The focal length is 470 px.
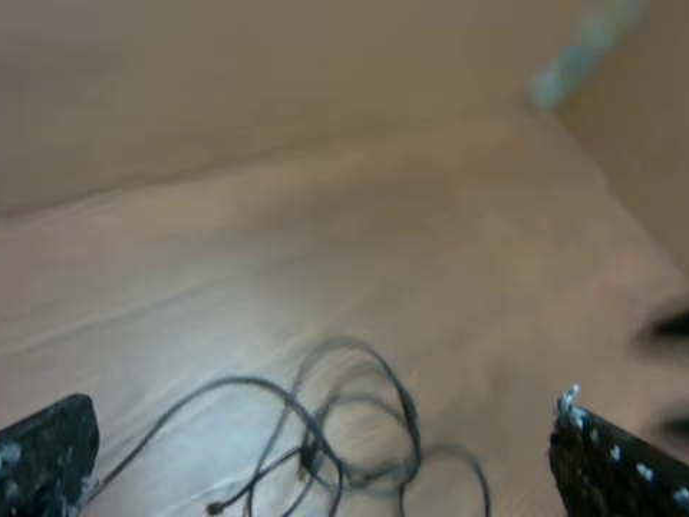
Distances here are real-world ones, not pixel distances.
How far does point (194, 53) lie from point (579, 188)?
2.547ft

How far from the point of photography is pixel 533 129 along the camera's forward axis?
98.1 centimetres

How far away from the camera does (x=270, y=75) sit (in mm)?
560

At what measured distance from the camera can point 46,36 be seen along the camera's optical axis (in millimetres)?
389

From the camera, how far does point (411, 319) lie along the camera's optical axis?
2.152 ft

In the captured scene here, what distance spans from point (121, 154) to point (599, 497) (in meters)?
0.58

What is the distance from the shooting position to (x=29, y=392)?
18.02 inches

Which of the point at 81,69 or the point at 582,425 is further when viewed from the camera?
the point at 81,69

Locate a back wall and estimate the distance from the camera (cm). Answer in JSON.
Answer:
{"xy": [158, 101], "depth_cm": 50.7}

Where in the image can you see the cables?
[343, 432]

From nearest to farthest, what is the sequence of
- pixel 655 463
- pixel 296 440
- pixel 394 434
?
pixel 655 463, pixel 296 440, pixel 394 434

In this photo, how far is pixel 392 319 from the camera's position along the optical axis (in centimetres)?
64.6

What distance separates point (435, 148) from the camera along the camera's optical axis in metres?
0.85

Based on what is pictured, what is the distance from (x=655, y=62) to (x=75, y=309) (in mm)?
1012

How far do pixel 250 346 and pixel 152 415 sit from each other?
13.0 cm

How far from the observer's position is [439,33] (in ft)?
2.15

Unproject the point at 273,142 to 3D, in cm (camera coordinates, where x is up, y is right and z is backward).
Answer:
(16.8, -10.4, -67.8)

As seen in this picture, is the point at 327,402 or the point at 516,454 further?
the point at 516,454

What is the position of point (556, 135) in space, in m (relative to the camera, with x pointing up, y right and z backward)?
(0.261, 0.449, -1.001)
